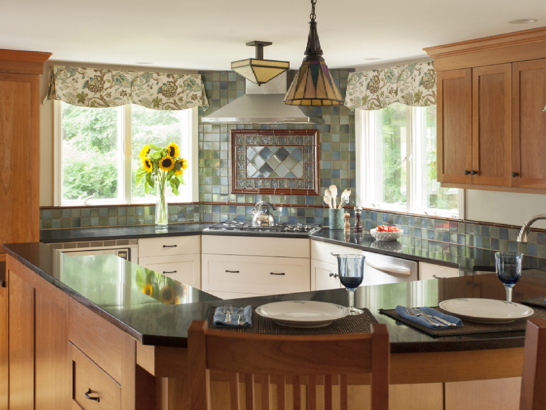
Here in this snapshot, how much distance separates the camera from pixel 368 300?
2.08 meters

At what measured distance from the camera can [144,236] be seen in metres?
4.78

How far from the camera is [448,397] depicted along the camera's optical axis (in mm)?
1858

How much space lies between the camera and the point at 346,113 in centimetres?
521

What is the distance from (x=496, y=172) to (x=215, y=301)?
230cm

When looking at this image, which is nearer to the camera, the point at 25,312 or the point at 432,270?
the point at 25,312

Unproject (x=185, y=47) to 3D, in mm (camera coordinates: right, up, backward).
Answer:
(-618, 1106, -4165)

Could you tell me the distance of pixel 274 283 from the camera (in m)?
4.87

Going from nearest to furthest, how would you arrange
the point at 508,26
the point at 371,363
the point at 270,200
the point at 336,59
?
the point at 371,363
the point at 508,26
the point at 336,59
the point at 270,200

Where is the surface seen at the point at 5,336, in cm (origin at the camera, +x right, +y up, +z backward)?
(-139, -68, -311)

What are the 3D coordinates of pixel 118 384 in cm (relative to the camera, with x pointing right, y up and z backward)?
(-47, -55, -184)

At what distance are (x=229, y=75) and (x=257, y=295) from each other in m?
2.00

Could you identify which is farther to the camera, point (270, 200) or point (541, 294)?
point (270, 200)

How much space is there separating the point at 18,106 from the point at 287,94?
3075 millimetres

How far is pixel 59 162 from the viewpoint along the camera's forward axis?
16.5 ft

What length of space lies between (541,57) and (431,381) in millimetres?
2498

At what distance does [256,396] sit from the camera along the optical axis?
1.75 metres

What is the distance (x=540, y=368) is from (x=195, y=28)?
114 inches

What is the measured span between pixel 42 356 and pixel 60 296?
41 cm

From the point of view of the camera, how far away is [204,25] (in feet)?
11.2

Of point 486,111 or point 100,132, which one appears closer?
point 486,111

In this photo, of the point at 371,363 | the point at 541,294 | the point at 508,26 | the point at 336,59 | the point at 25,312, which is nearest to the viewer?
the point at 371,363

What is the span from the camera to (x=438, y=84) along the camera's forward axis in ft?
13.3
